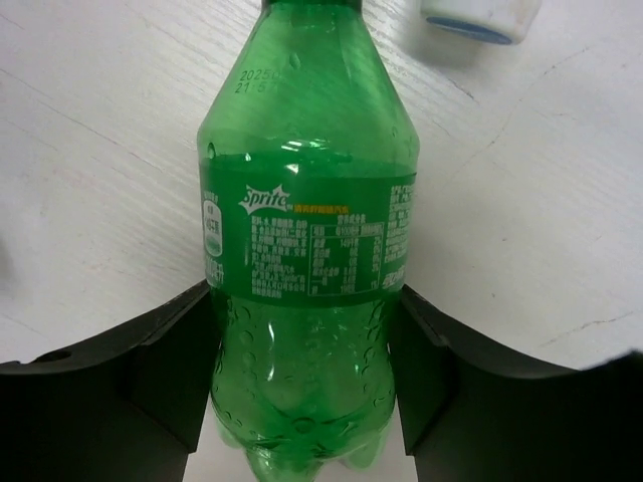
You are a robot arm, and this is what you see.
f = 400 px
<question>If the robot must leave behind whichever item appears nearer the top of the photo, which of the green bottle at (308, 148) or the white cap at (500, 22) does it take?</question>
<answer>the green bottle</answer>
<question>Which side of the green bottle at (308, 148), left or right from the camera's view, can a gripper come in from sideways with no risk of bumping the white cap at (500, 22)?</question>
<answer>left</answer>
